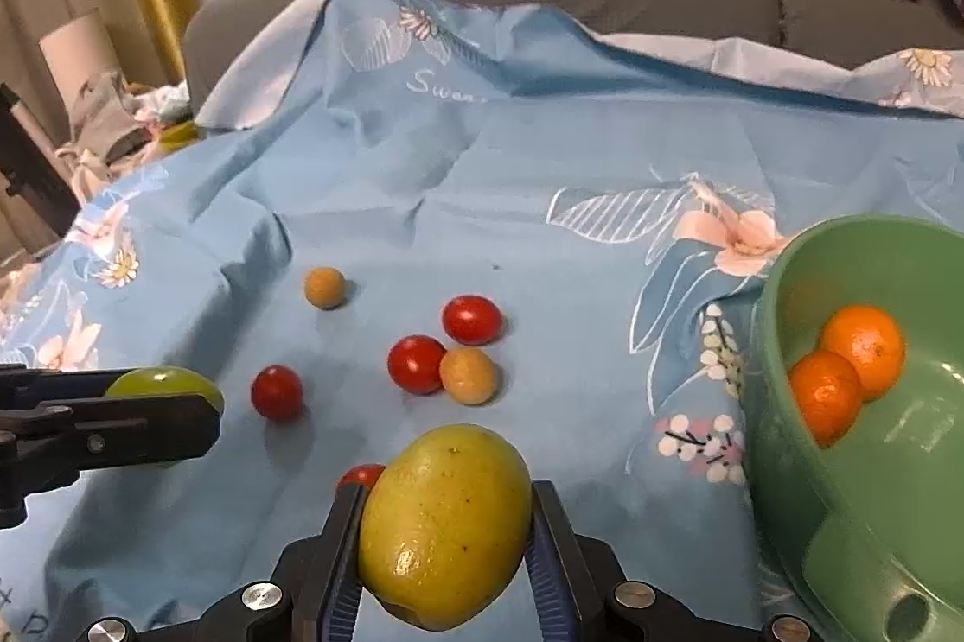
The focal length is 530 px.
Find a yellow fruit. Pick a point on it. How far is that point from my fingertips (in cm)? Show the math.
Where the fingertips would meet: pixel (452, 505), depth ≈ 12.9 cm
Yellow fruit: pixel (448, 512), depth ≈ 9.5 cm
Ahead = object depth − fingertip depth = 9.5 − 12.9 = -3.4 cm
Right of the fingertips ≈ -0.1 cm
Down from the fingertips ≈ -0.8 cm
Straight-line distance = √(ahead² + right² + down²) = √((-3.4)² + (-0.1)² + (-0.8)²) = 3.5 cm
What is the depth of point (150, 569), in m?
0.205
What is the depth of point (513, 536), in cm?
9.8
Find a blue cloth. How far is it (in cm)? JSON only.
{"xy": [438, 149], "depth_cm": 39.5}
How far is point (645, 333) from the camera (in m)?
0.258
